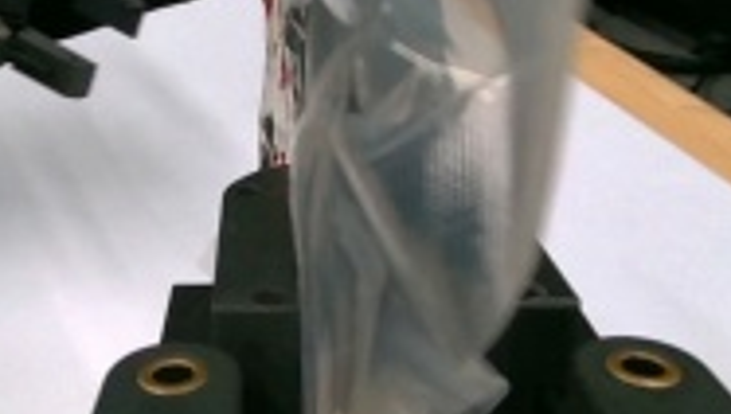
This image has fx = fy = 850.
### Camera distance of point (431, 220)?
7.1 cm.

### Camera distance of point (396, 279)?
7.3 cm.

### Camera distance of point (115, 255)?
47.5 cm.

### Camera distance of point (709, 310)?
45.5 cm.

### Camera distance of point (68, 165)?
53.0 cm.

